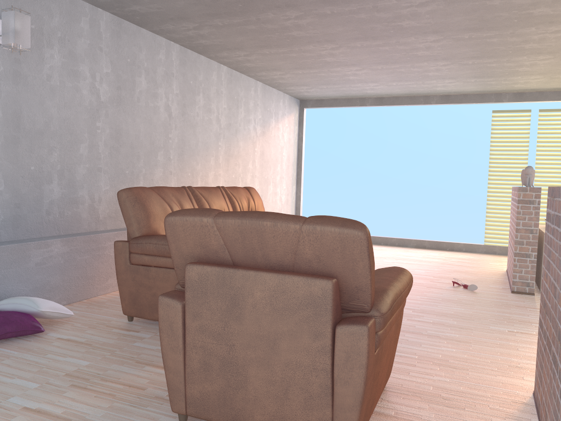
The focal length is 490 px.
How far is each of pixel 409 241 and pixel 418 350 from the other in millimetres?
5128

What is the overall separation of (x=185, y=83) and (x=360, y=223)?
424cm

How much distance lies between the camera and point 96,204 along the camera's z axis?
4.30m

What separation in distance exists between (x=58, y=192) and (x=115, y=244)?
36.2 inches

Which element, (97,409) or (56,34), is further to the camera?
(56,34)

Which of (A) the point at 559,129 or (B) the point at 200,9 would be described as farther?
(A) the point at 559,129

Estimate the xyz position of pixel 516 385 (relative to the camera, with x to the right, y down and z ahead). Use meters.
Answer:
(1.25, 0.93, 2.58)

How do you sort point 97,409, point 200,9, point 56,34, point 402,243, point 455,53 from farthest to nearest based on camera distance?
point 402,243 → point 455,53 → point 200,9 → point 56,34 → point 97,409

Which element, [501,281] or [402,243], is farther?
[402,243]

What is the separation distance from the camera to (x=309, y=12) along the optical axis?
412 cm

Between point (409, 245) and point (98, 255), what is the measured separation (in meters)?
5.37

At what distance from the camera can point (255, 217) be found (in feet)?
5.94

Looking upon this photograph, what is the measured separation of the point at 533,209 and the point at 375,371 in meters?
3.60

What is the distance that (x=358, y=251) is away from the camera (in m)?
1.69

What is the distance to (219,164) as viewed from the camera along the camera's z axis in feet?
20.4

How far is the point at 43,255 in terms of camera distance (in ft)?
11.8

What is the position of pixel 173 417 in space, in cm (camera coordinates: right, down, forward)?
(-47, 90, 211)

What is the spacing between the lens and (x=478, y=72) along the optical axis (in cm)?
607

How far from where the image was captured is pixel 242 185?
270 inches

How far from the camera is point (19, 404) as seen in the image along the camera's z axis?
7.16 ft

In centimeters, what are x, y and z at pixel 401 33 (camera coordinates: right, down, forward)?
(115, -168, 461)

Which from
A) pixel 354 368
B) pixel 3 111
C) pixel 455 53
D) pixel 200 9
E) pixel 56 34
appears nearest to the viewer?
pixel 354 368

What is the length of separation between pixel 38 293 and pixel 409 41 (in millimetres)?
4064
